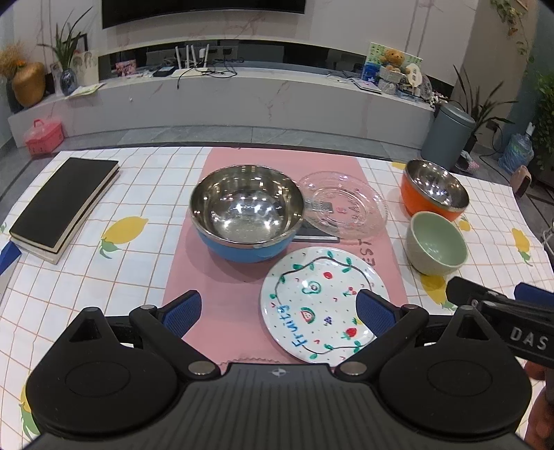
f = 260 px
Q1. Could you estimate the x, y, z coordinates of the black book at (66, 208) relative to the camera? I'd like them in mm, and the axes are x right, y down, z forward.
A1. [-337, -36, 307]

